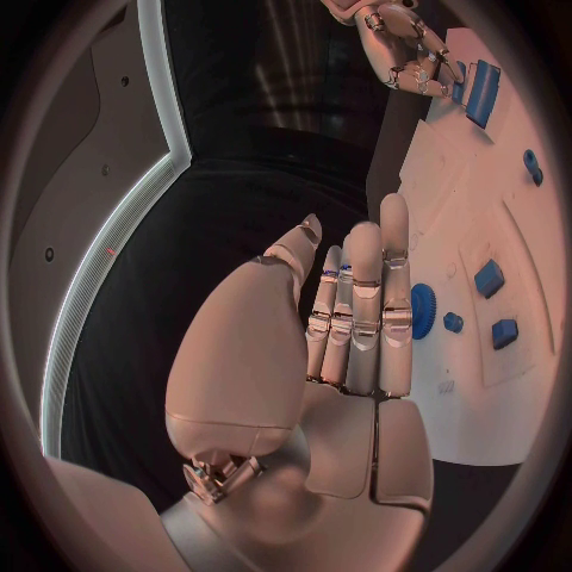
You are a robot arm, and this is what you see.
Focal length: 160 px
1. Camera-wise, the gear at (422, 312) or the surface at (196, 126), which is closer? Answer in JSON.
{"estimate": "gear at (422, 312)"}
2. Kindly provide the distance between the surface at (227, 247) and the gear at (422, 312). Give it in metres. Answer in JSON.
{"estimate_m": 0.913}
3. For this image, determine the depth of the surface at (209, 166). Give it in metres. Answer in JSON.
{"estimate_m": 1.257}
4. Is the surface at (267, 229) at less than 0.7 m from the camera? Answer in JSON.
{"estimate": false}
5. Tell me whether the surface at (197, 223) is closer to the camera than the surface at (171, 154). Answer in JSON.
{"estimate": true}
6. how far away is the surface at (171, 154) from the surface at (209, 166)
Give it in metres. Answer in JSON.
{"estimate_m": 0.506}
